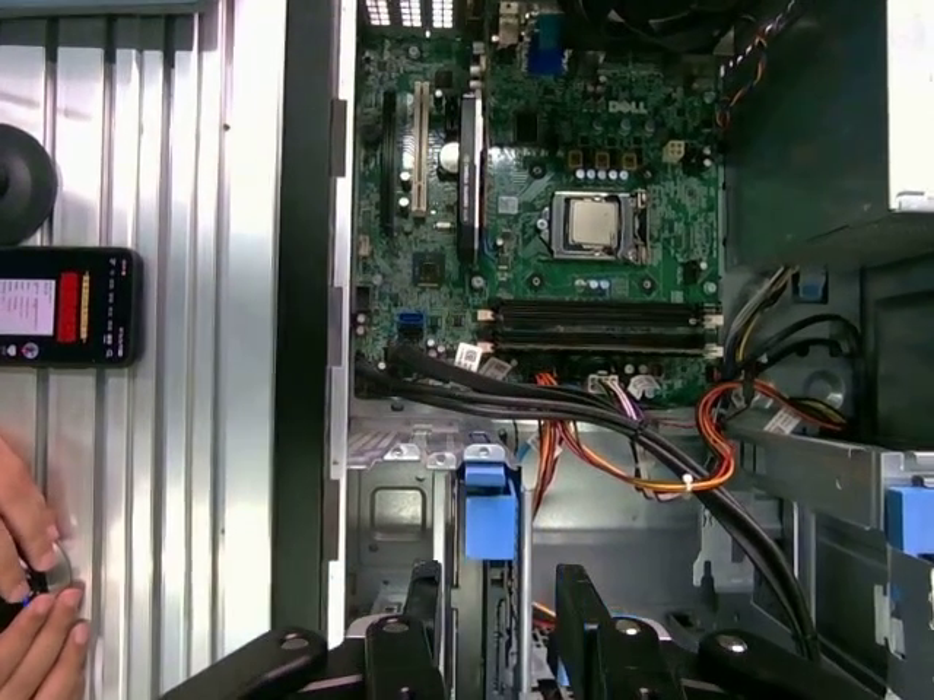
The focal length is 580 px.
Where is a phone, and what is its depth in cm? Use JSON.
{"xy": [69, 299], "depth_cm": 37.4}
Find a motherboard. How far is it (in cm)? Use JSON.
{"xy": [536, 234], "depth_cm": 38.4}
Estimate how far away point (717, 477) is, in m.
0.30
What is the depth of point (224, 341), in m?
0.39
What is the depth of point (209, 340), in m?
0.39
